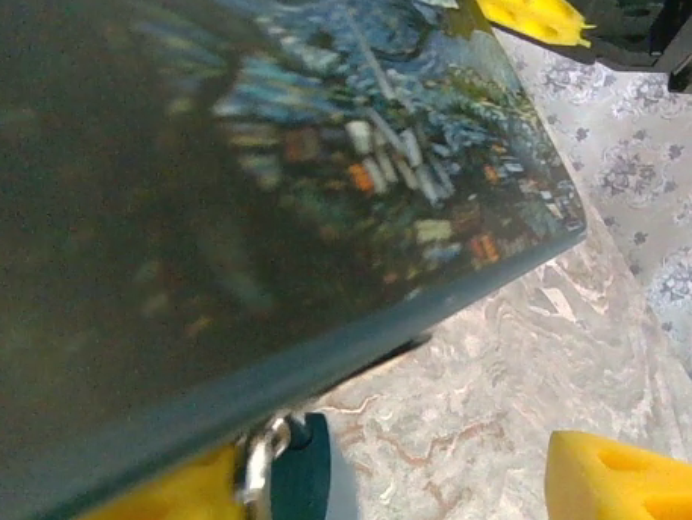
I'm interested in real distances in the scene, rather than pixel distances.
Query: distance the spot at pixel (465, 5) and the spot at pixel (642, 491)
Tell me briefly.
Result: It comes to 82mm.
Query: Work out how far the spot at pixel (573, 273) is from the camera's viewpoint. Tell me briefly.
Result: It's about 366mm away.
Query: Distance of the spot at pixel (458, 369) from camera < 160mm? Yes or no?
Result: no
